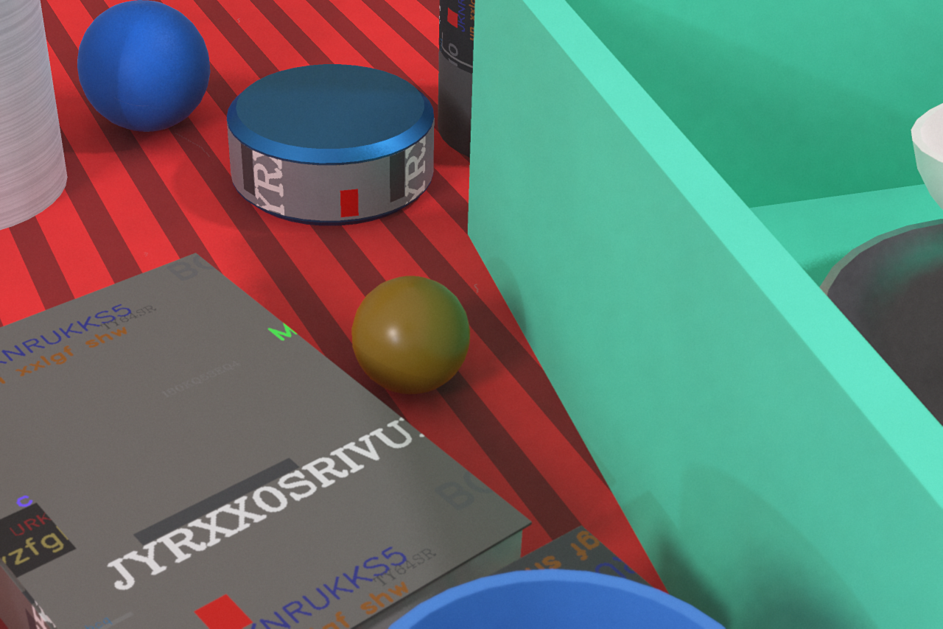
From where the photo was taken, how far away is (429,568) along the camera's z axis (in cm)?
37.7

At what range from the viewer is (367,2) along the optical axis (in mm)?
761

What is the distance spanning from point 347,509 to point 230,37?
0.387 metres

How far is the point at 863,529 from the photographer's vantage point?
0.298 meters

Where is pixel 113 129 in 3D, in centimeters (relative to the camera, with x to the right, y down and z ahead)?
(-16.0, -8.3, 63.6)

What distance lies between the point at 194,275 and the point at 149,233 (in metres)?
0.085

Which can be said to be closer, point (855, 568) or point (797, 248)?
point (855, 568)

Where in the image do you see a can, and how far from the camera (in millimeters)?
(331,144), 556 millimeters

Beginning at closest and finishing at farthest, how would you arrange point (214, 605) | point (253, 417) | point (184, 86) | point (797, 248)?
point (214, 605), point (253, 417), point (797, 248), point (184, 86)

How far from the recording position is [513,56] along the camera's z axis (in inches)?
18.91

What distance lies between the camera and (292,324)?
517 millimetres

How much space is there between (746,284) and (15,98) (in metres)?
0.326

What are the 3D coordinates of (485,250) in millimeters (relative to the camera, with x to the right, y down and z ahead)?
(6, -25, 549)

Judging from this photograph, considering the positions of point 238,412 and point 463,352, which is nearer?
point 238,412

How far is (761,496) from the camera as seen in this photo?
343mm

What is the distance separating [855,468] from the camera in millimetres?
297

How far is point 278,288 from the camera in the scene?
0.536 metres

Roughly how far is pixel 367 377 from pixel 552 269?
7.5cm
